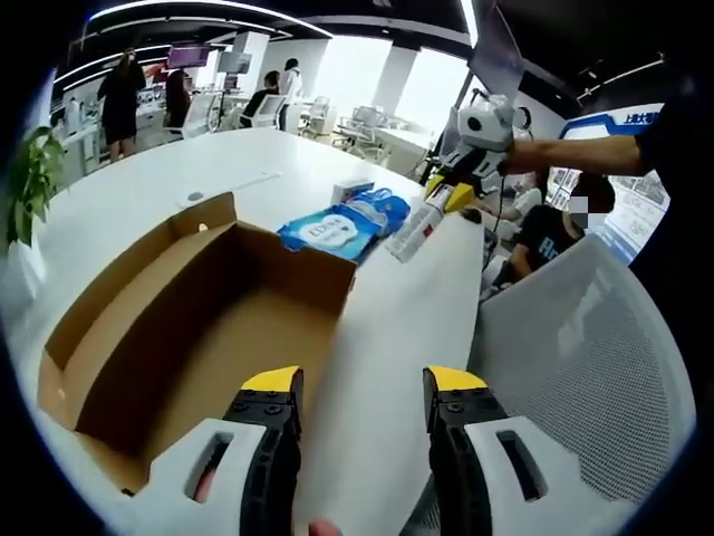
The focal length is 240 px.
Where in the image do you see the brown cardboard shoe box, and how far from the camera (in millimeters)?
(190,324), 193 millimeters

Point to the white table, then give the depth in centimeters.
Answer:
(391,335), 30.1 centimeters

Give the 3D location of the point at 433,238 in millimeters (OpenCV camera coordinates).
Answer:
(162, -65, 546)

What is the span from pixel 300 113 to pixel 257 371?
4.519 meters

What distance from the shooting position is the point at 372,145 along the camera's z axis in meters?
3.911

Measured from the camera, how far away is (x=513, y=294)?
349 mm

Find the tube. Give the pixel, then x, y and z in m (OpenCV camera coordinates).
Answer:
[411, 236], at (0.057, -0.037, 0.293)

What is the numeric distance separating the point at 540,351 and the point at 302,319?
0.313m

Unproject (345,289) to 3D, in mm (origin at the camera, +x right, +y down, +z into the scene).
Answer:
(-23, 27, 264)

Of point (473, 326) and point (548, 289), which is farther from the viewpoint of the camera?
point (473, 326)

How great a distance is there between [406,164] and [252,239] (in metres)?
2.502

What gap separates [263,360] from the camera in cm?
21.9

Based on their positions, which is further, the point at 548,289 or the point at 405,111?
the point at 405,111

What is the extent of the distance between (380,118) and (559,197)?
3.449 meters

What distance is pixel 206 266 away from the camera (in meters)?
0.206

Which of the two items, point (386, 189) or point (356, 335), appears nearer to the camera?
point (356, 335)

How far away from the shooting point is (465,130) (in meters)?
0.283

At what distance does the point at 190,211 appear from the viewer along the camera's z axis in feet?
0.835

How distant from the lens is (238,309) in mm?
252

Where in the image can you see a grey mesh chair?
(580, 369)

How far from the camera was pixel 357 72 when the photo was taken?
380.6cm
